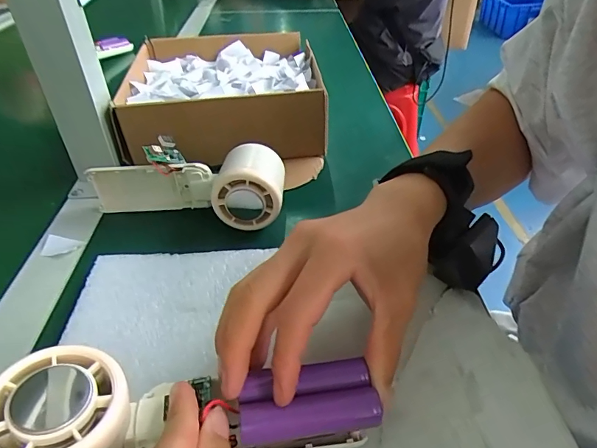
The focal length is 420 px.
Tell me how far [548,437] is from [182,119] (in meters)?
0.360

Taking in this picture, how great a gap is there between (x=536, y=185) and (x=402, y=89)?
1.114 meters

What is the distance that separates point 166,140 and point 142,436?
0.232 m

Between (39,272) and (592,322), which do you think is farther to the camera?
(39,272)

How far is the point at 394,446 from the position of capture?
0.211 m

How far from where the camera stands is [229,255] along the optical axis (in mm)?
315

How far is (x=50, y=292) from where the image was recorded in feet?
1.009

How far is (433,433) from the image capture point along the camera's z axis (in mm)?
215

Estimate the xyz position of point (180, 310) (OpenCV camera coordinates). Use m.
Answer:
(-0.078, 0.057, 0.280)

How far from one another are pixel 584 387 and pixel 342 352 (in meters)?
0.140

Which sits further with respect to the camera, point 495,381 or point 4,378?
point 495,381

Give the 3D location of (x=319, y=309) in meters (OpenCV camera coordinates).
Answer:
(0.010, 0.040, 0.195)

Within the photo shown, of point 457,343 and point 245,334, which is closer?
point 245,334

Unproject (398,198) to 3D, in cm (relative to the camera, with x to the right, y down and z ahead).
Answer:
(6.1, -1.5, 25.7)

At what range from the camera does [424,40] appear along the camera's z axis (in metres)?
1.258

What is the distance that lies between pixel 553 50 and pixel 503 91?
89mm

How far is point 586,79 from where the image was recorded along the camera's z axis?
244 millimetres

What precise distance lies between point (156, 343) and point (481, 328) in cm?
20.2

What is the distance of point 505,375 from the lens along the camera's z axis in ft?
0.774

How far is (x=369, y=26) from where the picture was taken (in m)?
1.241

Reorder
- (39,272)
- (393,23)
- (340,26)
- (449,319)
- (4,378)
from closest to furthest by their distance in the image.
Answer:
(4,378) → (449,319) → (39,272) → (340,26) → (393,23)

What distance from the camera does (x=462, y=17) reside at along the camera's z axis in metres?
1.646

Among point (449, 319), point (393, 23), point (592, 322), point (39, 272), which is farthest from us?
point (393, 23)
